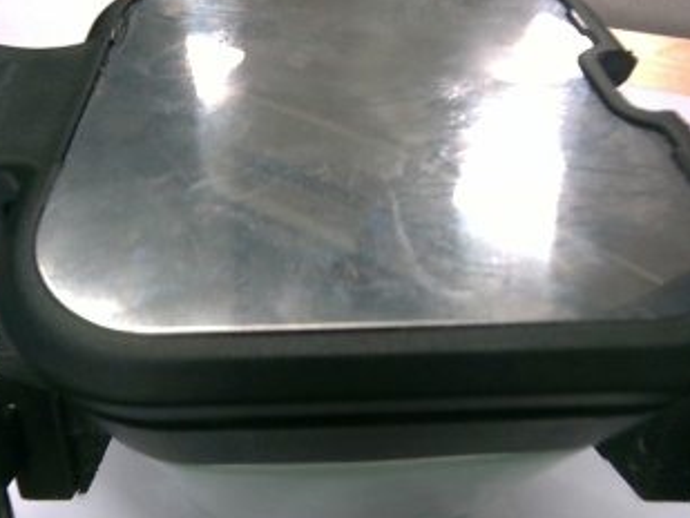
Prompt: From where this photo was taken, how far away is the surface at (x=644, y=90), in cm? Return JSON.
Response: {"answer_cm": 20.9}

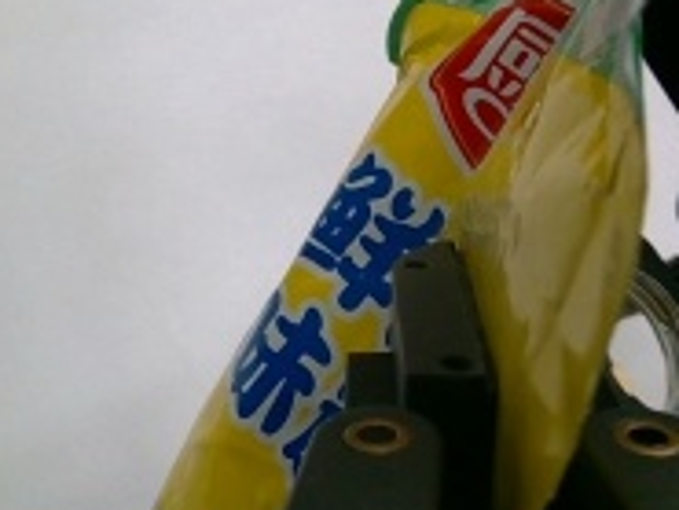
Prompt: From where this photo was taken, how far away is the surface at (x=438, y=302), in cm? Return JSON.
Response: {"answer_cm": 9.5}

